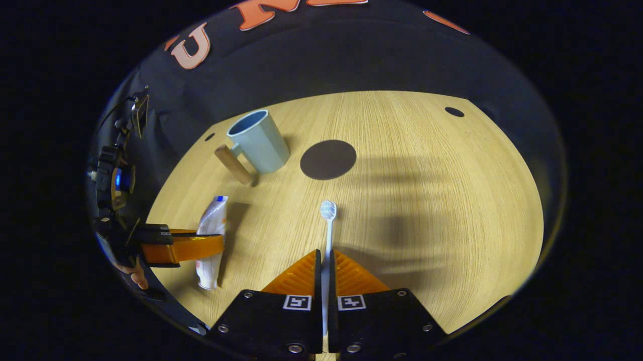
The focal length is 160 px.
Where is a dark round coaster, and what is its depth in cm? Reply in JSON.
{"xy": [329, 157], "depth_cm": 24.1}
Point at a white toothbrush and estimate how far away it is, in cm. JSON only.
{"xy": [329, 207], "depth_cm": 17.3}
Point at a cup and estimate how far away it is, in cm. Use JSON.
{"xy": [255, 137], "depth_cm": 19.9}
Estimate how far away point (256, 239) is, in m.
0.185
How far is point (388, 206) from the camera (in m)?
0.173
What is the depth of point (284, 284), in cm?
8.7
